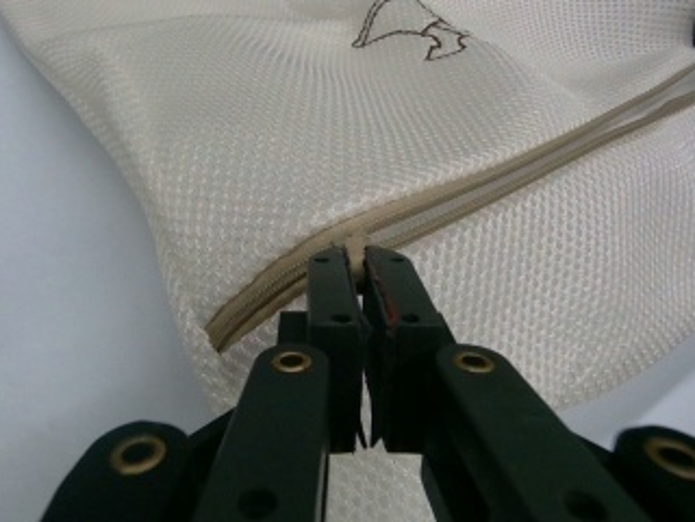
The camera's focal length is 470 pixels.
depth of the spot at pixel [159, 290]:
0.183 metres
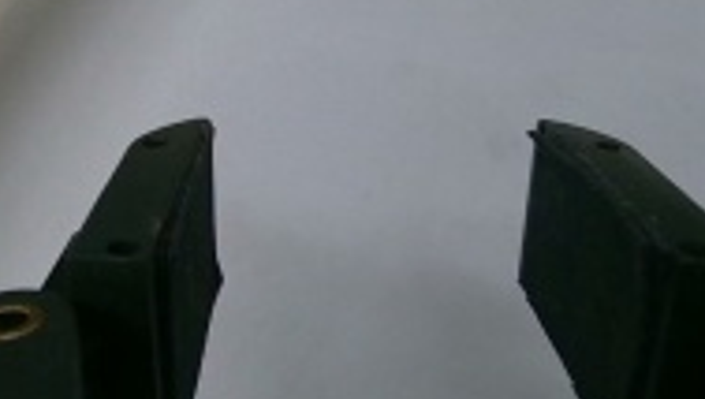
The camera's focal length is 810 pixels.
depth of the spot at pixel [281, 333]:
0.155 metres
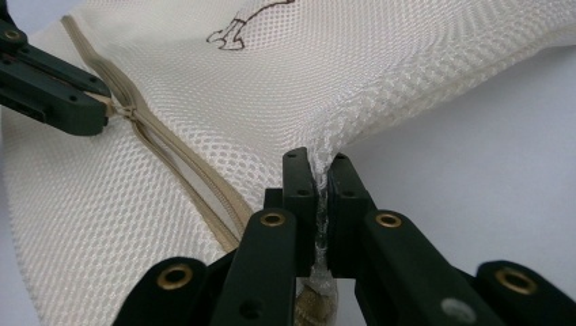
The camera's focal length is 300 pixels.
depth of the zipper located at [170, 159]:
0.121 metres
